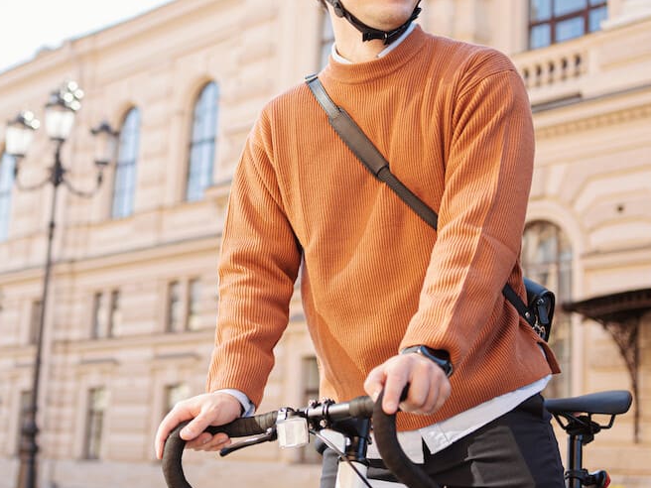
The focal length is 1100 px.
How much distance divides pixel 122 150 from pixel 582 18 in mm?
13630

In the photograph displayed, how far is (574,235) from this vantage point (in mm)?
16171

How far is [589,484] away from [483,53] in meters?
1.21

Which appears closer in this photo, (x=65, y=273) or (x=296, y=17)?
(x=296, y=17)

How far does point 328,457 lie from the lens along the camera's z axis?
2.32 m

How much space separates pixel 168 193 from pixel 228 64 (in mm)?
3328

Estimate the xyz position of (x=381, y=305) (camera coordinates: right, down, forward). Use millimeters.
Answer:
(113, 125, 2262)

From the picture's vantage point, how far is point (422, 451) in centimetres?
218

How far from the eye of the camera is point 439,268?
208 centimetres

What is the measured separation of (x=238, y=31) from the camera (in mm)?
24687

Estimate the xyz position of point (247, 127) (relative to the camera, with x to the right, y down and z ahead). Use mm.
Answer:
(-1515, -2270, 21272)

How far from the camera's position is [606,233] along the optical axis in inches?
621

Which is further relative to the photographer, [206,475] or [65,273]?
[65,273]

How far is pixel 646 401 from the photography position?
1480 centimetres

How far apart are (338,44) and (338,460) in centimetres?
94

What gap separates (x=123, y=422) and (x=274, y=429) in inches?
914

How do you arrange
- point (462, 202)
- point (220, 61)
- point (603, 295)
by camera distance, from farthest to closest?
point (220, 61) > point (603, 295) > point (462, 202)

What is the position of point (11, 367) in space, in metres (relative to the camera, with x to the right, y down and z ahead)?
(-8.11, 3.20, 27.79)

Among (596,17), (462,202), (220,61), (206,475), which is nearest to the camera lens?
(462,202)

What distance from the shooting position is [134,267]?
25.4 m

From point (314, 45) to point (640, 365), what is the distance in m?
9.02

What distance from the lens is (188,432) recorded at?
205 cm

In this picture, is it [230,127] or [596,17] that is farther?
[230,127]
